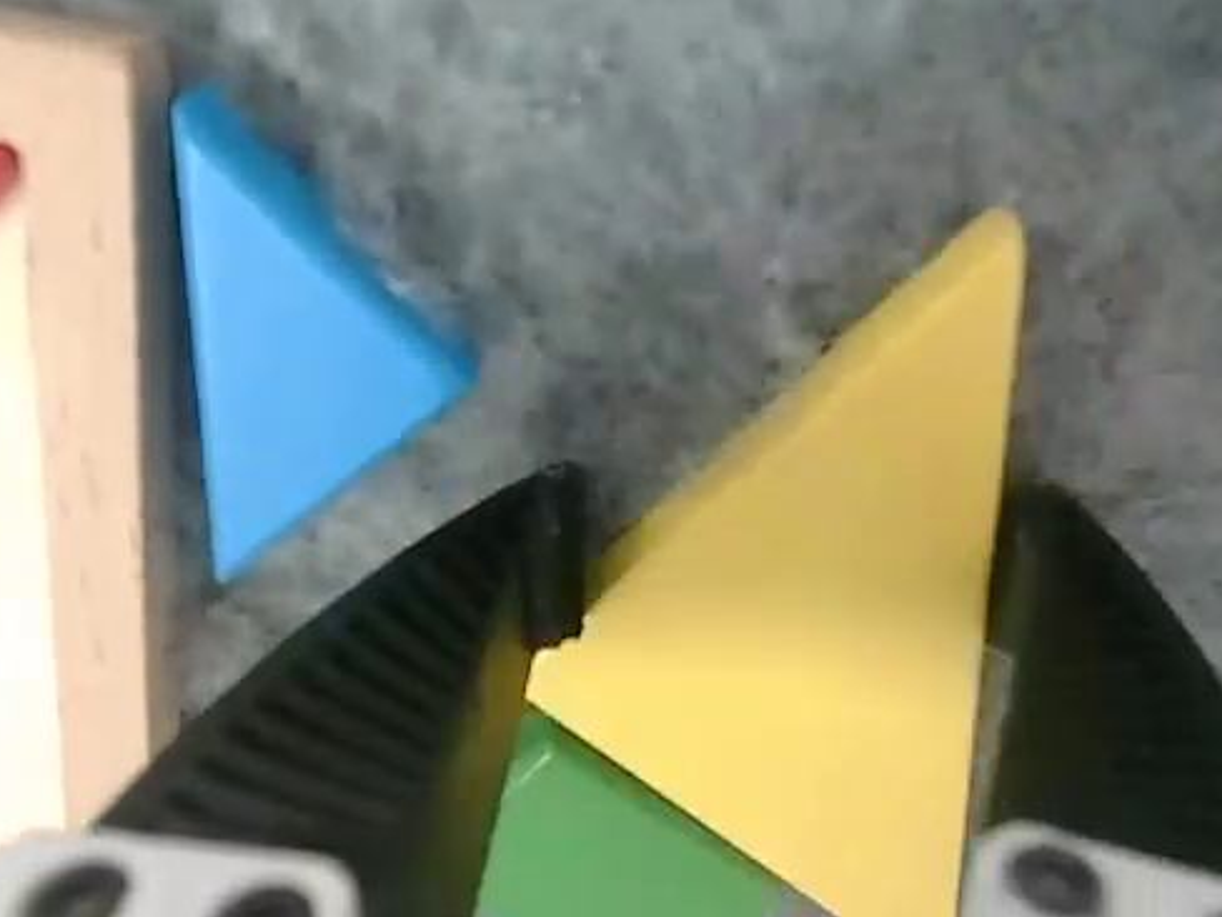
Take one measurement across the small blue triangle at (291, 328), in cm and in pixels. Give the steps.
Actual span ≈ 2.0 cm
Edges: (192, 338), (421, 317)
Span in the image = sqrt((421 - 192)^2 + (338 - 317)^2) = 230 px
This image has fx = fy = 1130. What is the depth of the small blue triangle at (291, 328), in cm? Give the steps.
Depth = focal length * actual span / span in the image = 1130 * 2.0 / 230 = 9.8 cm
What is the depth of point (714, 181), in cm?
10.3
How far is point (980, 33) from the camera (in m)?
0.098
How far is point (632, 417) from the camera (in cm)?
11.3
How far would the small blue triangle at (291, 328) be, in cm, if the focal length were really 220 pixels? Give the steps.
Depth = focal length * actual span / span in the image = 220 * 2.0 / 230 = 1.9 cm
